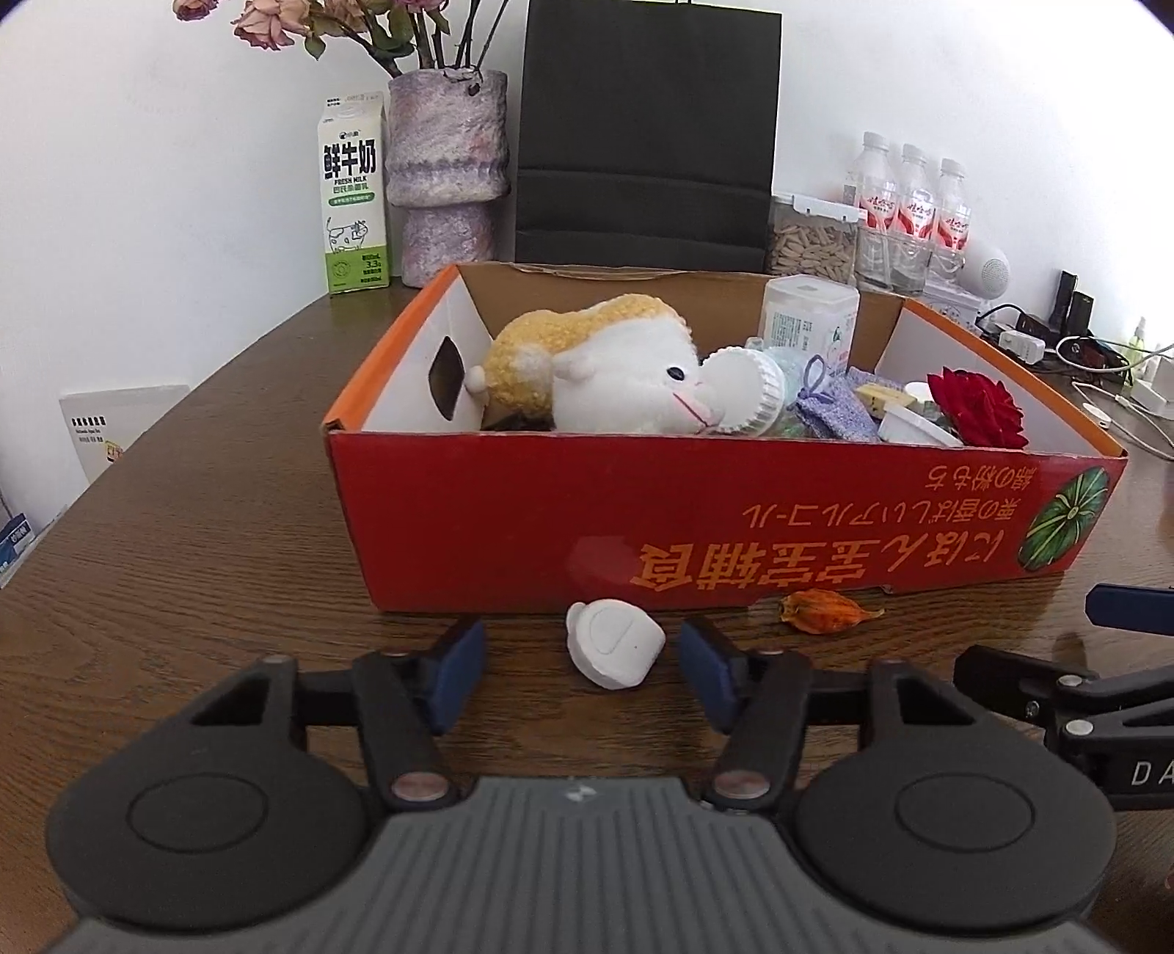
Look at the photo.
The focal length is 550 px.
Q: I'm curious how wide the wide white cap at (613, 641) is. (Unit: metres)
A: 0.029
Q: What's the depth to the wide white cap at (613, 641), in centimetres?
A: 15.6
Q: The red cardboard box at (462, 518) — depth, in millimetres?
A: 149
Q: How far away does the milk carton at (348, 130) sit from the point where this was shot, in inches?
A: 17.6
